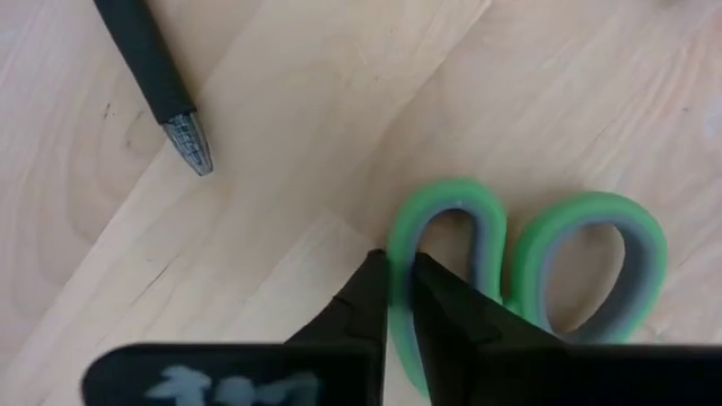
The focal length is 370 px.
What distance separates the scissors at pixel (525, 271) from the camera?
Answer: about 0.102 m
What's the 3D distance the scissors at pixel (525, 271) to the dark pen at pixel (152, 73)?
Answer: about 0.113 m
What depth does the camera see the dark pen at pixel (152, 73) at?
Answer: about 0.093 m
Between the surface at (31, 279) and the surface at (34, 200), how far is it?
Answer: about 0.026 m
